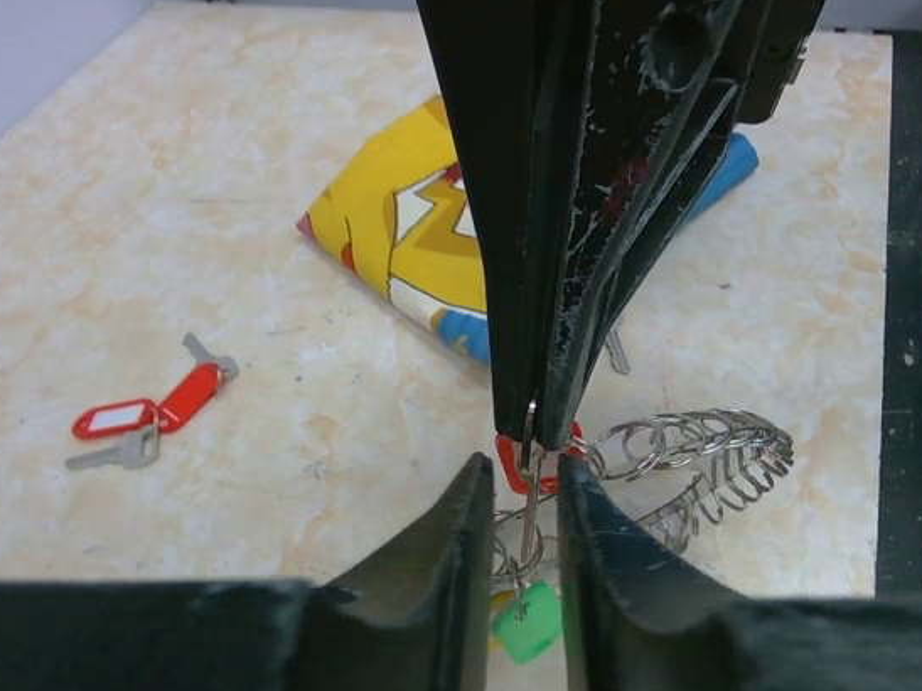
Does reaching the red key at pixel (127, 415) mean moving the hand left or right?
left
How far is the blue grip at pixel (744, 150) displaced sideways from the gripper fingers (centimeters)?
right by 13.6 centimeters
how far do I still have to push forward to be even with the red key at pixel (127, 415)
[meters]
0.140 meters
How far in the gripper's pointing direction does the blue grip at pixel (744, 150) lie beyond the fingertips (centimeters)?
30.1 centimeters
